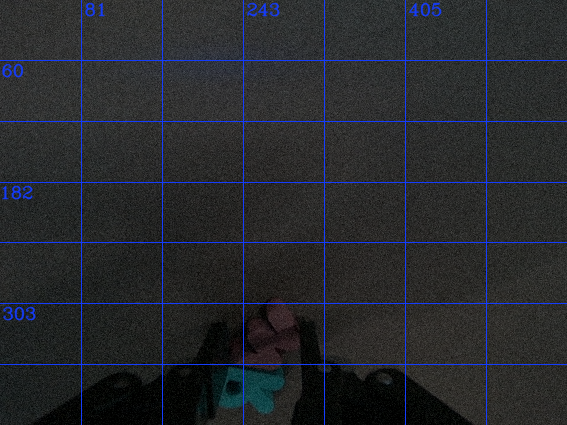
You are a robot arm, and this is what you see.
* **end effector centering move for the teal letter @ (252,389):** left 0.5 cm, down 2.1 cm
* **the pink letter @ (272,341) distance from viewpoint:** 14.9 cm
